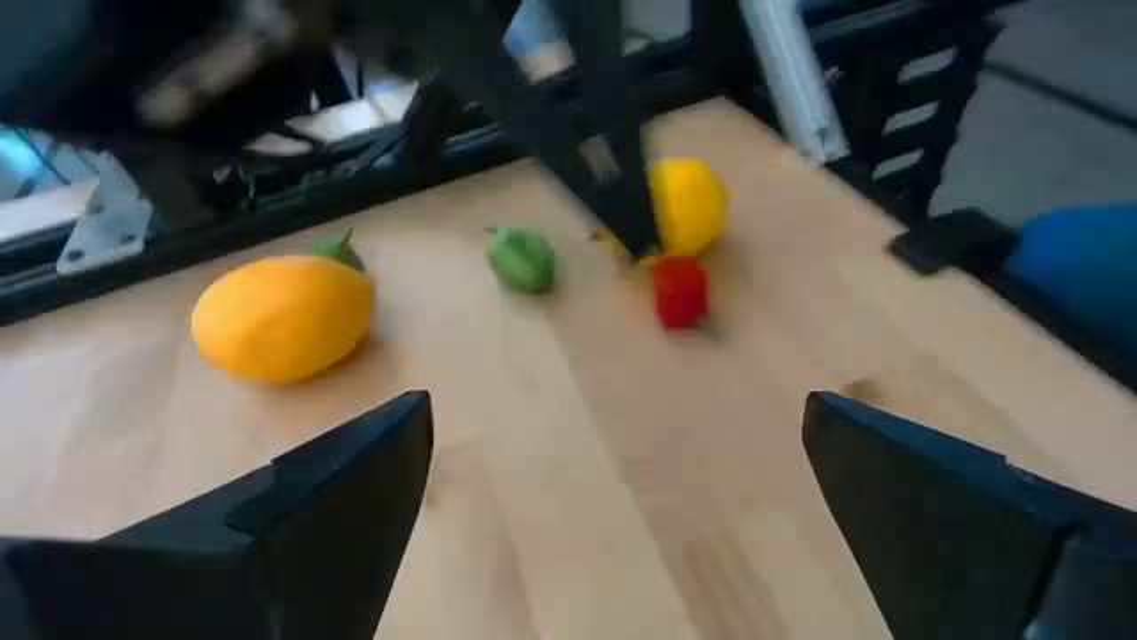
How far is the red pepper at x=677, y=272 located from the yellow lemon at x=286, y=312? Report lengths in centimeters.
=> 17.3 cm
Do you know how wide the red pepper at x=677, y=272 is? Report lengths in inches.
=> 0.9 in
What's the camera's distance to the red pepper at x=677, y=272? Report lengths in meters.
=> 0.262 m
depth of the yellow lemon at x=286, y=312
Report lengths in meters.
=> 0.248 m
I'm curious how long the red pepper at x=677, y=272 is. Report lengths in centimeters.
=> 3.4 cm
